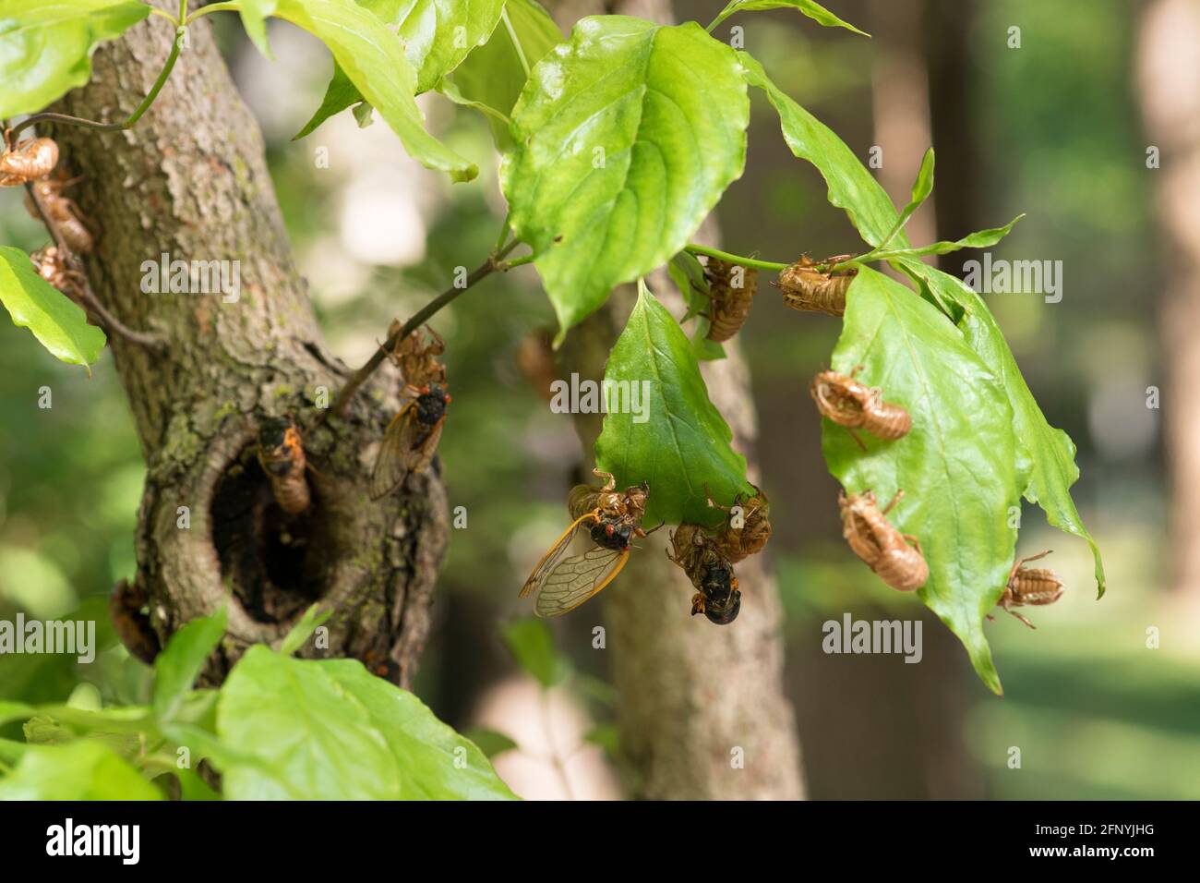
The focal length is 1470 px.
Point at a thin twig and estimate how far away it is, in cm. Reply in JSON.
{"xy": [412, 327], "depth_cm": 36.7}
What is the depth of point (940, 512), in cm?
28.6
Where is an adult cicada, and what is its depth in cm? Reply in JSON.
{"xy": [415, 414], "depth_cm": 37.8}
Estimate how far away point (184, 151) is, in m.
0.389
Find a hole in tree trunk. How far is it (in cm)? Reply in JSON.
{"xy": [267, 544], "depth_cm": 40.2}
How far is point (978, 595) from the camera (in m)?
0.285
